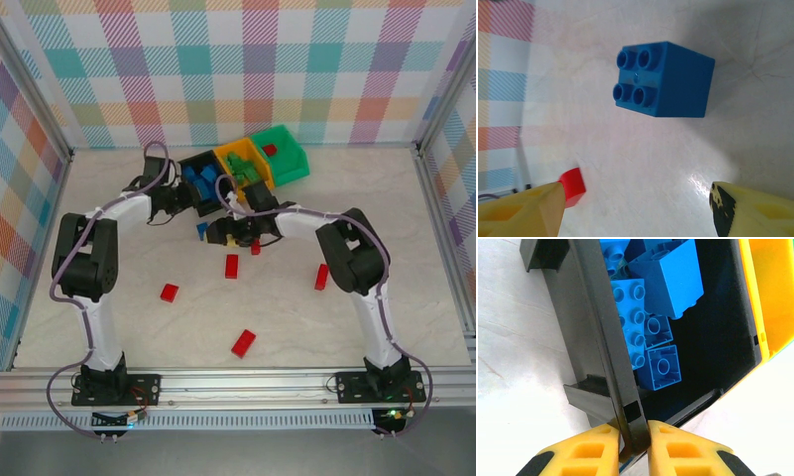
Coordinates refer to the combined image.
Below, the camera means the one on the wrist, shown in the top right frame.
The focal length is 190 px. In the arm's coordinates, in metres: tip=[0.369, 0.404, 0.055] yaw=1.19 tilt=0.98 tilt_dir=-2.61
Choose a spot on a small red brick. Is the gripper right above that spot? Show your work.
Small red brick: pixel (573, 187)
Where the gripper would land: (684, 179)
Gap right in the picture ≈ -0.149 m
Gap up in the picture ≈ -0.033 m
Picture right, in the arm's axes = (cos(yaw), sin(yaw)) = (cos(1.19), sin(1.19)) = (0.372, 0.928)
Picture up, in the arm's axes = (-sin(yaw), cos(yaw)) = (-0.928, 0.372)
Move = gap right · picture right + gap up · picture up = -0.149 · (0.372, 0.928) + (-0.033) · (-0.928, 0.372) = (-0.025, -0.151) m
New position = tip + move = (0.369, 0.404) + (-0.025, -0.151) = (0.344, 0.253) m
Distance to move = √((-0.025)² + (-0.151)²) = 0.153 m
Lined up (within 0.02 m)? 0.153 ≥ 0.02, so no
